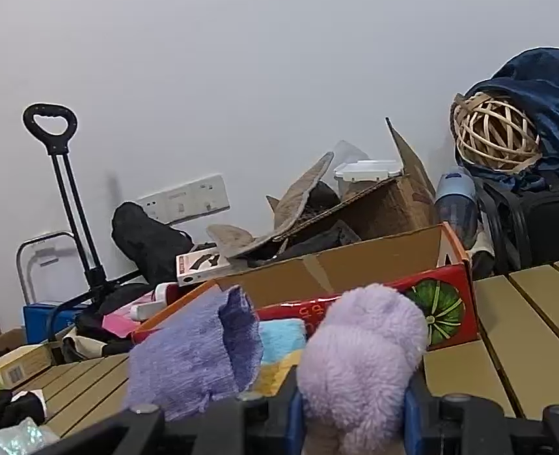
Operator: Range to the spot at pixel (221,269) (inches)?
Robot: Looks like 34.2 inches.
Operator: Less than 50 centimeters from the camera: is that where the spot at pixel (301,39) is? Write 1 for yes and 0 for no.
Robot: 0
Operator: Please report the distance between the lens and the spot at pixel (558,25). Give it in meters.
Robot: 1.007 meters.
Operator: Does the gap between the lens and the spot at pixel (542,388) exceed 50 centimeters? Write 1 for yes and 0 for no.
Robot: 0
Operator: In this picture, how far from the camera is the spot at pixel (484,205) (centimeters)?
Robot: About 60.1 centimeters.
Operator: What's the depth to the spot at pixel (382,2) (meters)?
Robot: Its depth is about 1.106 meters.
